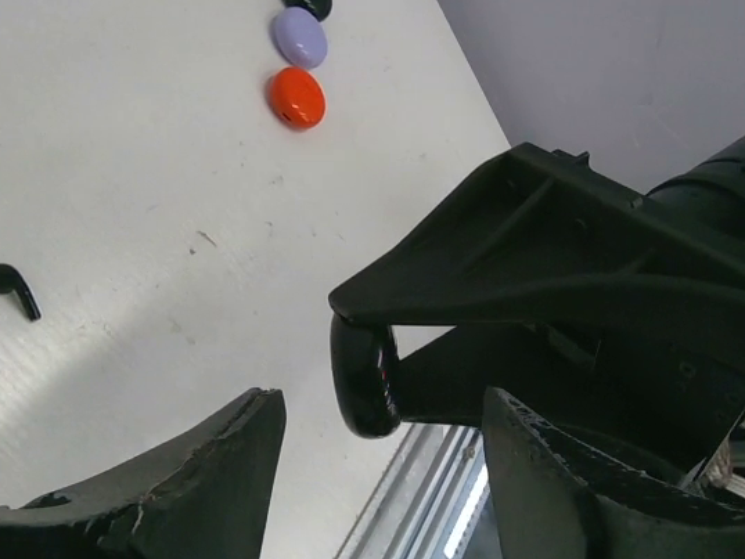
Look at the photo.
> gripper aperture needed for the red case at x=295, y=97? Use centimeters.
4.9 cm
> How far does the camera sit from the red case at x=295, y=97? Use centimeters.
42.8 cm
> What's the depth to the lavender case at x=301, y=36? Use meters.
0.445 m
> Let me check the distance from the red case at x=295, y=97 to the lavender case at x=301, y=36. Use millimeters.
60 mm
